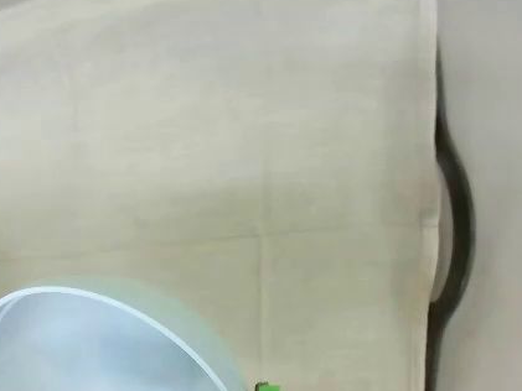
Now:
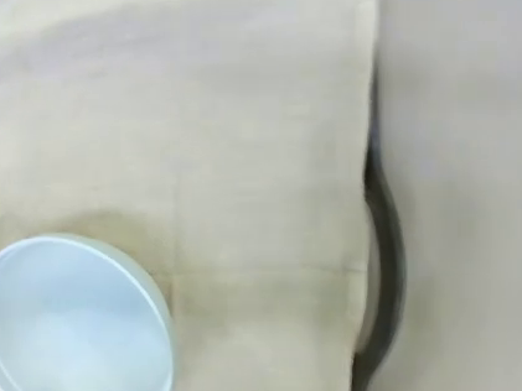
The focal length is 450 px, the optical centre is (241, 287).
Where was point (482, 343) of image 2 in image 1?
out of view
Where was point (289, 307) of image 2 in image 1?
[369, 262]
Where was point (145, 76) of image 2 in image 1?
[233, 53]
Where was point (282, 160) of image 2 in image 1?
[360, 128]
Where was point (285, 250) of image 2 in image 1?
[365, 209]
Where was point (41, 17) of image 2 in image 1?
out of view
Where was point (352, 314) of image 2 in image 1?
[425, 266]
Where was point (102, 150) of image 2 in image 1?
[192, 120]
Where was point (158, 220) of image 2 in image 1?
[247, 184]
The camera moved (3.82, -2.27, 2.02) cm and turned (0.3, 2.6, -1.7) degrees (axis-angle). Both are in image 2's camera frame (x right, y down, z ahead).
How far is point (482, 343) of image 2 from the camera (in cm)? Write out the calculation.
Same point in image 1: out of view, so can't triangulate
Depth ~ 24.3 cm
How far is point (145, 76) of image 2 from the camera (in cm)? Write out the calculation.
Same point in image 1: (233, 53)
Lens distortion: too large to triangulate
Depth ~ 21.1 cm
